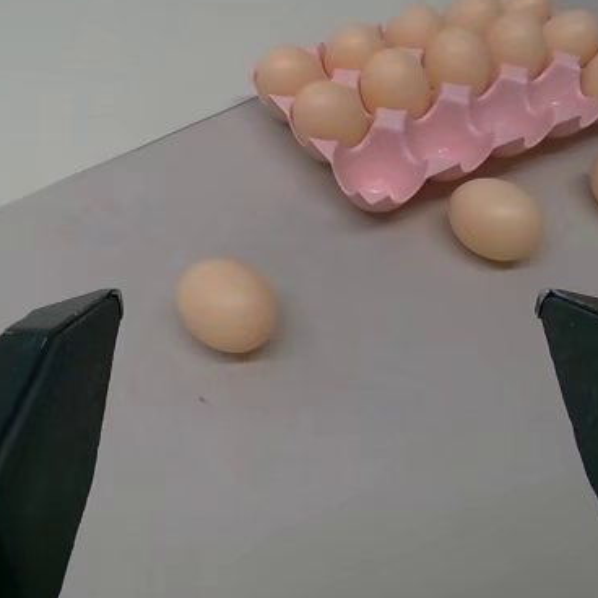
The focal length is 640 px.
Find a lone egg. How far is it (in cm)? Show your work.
Pixel: (228, 306)
Edge pixels: (176, 307), (278, 307)
Apparent span = 278 - 176 = 102 px
Physical span ≈ 4.3 cm
Depth = focal length · physical span / apparent span = 640 · 4.3 / 102 = 27.0 cm
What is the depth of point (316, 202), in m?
0.353
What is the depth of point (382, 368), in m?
0.275
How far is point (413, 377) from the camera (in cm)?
27.2
